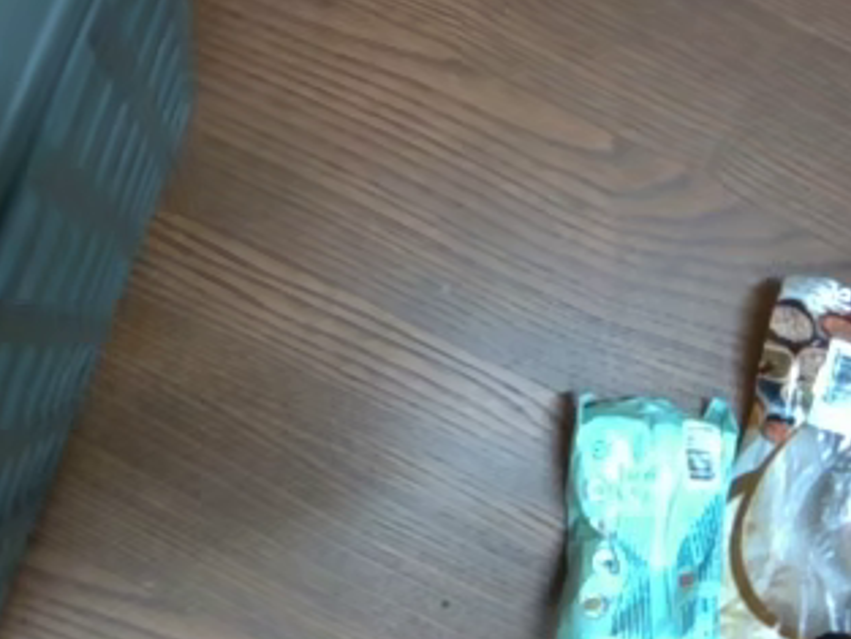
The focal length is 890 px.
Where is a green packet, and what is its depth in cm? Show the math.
Pixel: (653, 452)
Opposite edges: (570, 528), (725, 538)
Span in pixels = √((725 - 570)² + (538 - 528)²) = 155 px
Real span ≈ 6.9 cm
Distance from the camera = focal length · real span / span in pixels = 890 · 6.9 / 155 = 39.6 cm
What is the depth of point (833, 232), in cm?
42.1
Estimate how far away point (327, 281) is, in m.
0.41
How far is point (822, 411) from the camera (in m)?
0.39
